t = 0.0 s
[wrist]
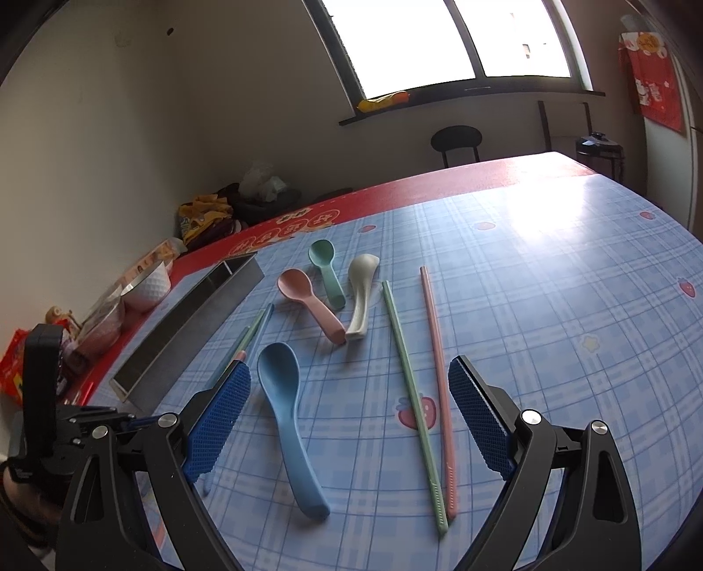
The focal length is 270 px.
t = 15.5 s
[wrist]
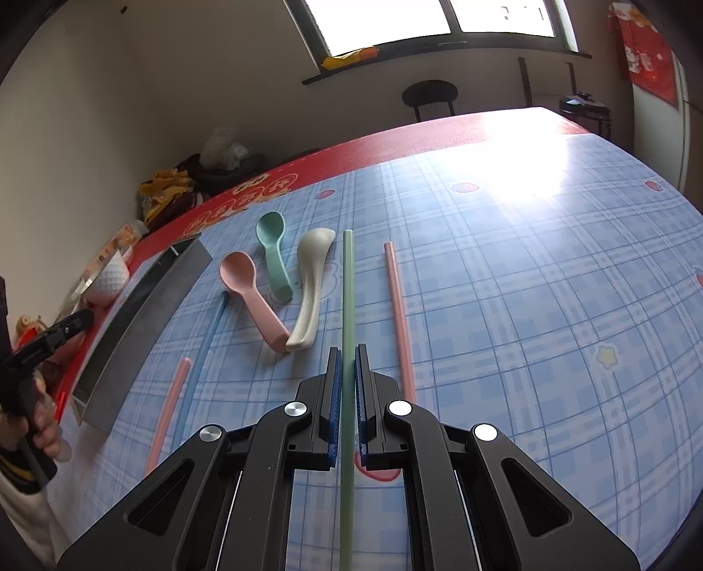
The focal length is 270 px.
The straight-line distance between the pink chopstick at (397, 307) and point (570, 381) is 4.5 inches.
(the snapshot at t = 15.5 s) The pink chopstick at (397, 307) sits 6.6 inches from the camera.
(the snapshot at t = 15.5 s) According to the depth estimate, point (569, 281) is 5.2 inches from the camera.
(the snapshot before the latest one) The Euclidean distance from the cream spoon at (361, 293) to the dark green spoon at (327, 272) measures 2.1 inches.
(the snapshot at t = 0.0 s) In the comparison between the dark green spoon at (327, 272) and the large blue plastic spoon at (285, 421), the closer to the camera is the large blue plastic spoon.
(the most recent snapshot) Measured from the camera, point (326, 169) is 16.6 inches away.
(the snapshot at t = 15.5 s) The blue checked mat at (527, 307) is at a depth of 5.3 inches.
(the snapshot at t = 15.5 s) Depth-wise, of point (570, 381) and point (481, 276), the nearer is point (570, 381).
